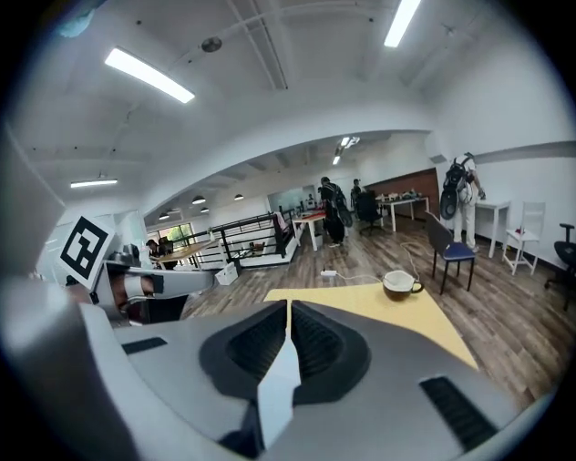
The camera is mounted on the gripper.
Would you say the spot at (340, 210) lies more than 7 feet from where the camera is?
[1] No [2] Yes
2

Tell me the distance from the camera to the spot at (418, 235).
[1] 16.4 feet [2] 7.8 feet [3] 3.7 feet [4] 1.7 feet
2

Guess how far the spot at (298, 271) is from the lens.
[1] 7.6 feet [2] 4.9 feet
1

Depth reading at the spot at (195, 169)?
[1] 35.8 feet [2] 9.0 feet [3] 17.9 feet
2

Please estimate how far the spot at (404, 231) lies from the spot at (255, 262).
[1] 41.0 feet [2] 75.6 feet [3] 12.0 feet [4] 22.2 feet
3

Distance of the spot at (404, 231) from the lens?
[1] 6.0 feet [2] 9.2 feet [3] 3.9 feet
2

Tell me the distance from the camera to the spot at (255, 262).
[1] 9.7 feet [2] 6.0 feet
1

